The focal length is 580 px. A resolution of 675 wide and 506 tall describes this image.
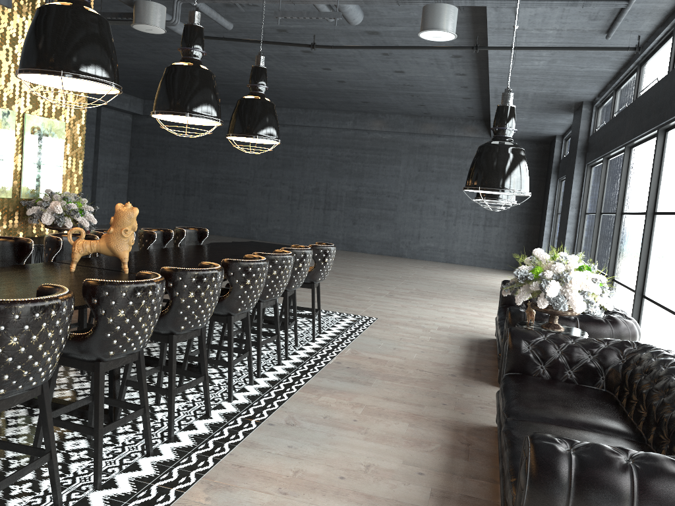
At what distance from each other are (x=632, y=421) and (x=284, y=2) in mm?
5472

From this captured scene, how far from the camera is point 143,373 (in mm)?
3368

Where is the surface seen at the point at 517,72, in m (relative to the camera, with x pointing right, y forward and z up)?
(2.78, 9.01, 2.69)

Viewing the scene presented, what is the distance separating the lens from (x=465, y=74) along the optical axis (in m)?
11.7

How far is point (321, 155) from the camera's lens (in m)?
18.6

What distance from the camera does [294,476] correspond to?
339cm

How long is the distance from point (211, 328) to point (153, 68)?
1116 cm

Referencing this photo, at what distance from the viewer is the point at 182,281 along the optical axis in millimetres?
3618

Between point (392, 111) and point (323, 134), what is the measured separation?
2.52 metres

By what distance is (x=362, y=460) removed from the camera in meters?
3.68

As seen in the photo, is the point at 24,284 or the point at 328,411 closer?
the point at 24,284

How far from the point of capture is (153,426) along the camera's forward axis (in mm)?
3865

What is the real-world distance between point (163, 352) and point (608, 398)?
121 inches

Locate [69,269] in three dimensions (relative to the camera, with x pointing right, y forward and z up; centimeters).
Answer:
(-193, 422, -16)

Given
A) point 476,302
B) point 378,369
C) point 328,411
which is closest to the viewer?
point 328,411

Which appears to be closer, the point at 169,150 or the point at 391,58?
the point at 391,58

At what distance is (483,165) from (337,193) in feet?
50.1

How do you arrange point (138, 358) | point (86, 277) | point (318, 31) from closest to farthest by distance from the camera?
point (138, 358)
point (86, 277)
point (318, 31)

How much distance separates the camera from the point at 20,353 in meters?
2.35

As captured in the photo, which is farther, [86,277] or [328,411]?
[328,411]

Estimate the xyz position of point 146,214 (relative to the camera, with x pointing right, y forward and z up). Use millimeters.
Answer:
(-6665, 20344, 1136)

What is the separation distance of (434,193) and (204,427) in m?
14.6

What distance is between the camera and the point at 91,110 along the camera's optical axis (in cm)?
1852
